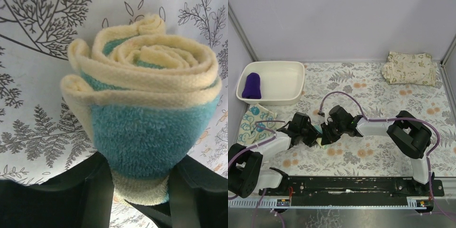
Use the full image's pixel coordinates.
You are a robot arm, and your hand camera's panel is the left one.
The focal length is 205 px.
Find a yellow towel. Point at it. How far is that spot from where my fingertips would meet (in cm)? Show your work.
Where the fingertips would meet: at (141, 142), depth ≈ 14.9 cm
Yellow towel: at (146, 95), depth ≈ 8.5 cm
Ahead = object depth - fingertip depth = 8.5 - 14.9 = -6.4 cm
Right of the fingertips ≈ 0.3 cm
Down from the fingertips ≈ -2.8 cm
Straight-line distance = sqrt(ahead^2 + right^2 + down^2) = sqrt((-6.4)^2 + 0.3^2 + (-2.8)^2) = 7.0 cm
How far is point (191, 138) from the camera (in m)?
0.098
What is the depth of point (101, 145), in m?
0.098
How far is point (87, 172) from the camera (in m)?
0.085
